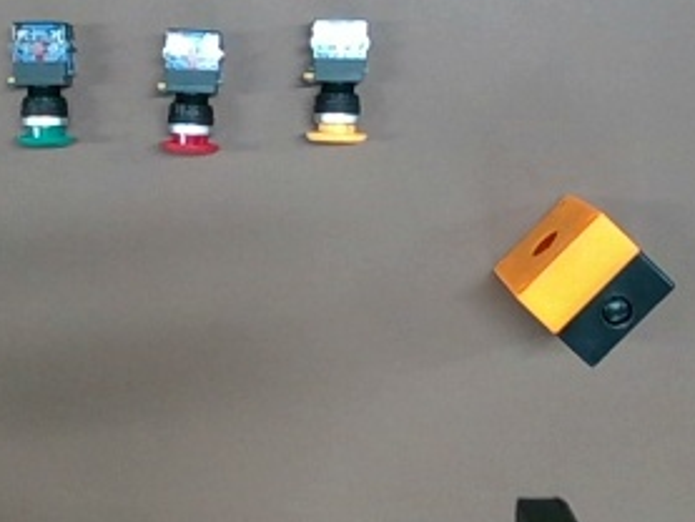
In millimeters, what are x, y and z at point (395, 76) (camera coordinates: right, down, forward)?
(31, -121, 631)

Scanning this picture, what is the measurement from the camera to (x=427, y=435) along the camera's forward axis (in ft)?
2.264

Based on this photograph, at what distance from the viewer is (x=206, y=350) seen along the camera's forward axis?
66.7 cm

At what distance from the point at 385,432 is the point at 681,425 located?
0.672ft

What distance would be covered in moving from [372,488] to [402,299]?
0.137m

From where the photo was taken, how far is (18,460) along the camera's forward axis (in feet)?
2.222

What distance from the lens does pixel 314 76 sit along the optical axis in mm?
604

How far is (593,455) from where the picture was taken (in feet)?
2.294

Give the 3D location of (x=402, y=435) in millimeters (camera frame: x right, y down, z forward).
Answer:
(37, 119, 689)

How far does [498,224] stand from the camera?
0.657m

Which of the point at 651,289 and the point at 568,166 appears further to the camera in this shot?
the point at 568,166

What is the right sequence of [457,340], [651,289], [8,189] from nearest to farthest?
[651,289] → [8,189] → [457,340]

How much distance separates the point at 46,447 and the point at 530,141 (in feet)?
1.283

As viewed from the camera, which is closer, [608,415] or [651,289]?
[651,289]

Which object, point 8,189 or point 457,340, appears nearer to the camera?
point 8,189

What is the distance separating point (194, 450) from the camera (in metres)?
0.683

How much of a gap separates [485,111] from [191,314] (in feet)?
0.784

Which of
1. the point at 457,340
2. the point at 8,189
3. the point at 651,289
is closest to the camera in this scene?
the point at 651,289

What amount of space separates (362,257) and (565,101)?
0.169 meters

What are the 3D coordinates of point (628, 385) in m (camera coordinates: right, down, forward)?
(0.192, 0.084, 0.688)

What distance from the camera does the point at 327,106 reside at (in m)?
0.608

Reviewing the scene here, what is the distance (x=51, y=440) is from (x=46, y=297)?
102 mm

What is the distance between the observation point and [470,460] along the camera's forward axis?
696mm
